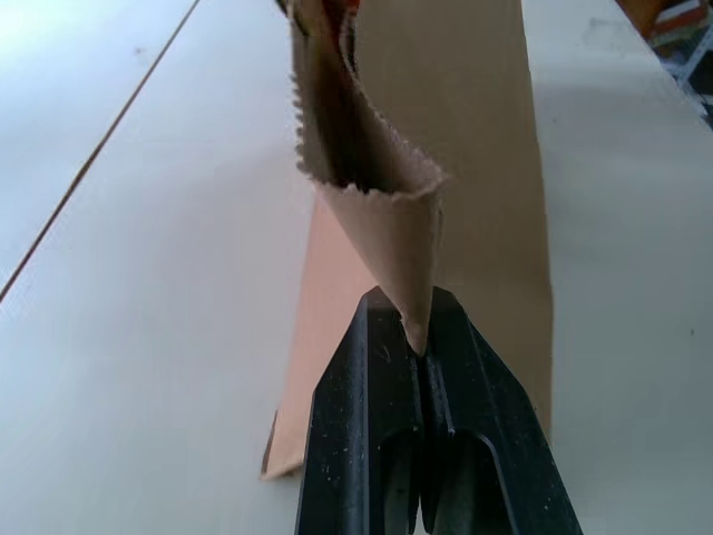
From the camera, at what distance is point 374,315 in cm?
7.2

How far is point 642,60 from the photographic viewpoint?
13.59 inches

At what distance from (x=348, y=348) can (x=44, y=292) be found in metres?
0.18

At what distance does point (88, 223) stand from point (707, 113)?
397mm

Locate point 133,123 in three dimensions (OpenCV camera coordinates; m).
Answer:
(-0.130, -0.085, 0.256)

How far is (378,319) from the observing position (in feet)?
0.23

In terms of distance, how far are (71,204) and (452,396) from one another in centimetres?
22.6

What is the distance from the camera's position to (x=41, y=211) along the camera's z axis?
0.21 m

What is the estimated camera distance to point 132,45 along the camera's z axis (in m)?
0.31

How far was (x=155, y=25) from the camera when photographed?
330 mm

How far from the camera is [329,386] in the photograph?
0.06 metres

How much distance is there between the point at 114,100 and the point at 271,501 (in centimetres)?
25.1

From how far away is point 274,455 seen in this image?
0.15 meters

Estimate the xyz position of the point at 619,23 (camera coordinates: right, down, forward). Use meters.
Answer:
(0.235, -0.217, 0.385)

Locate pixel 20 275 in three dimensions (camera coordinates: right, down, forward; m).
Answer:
(-0.148, 0.003, 0.193)

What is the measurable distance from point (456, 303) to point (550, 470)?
0.03 meters

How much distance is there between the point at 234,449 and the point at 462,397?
114 mm

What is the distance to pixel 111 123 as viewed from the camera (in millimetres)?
255
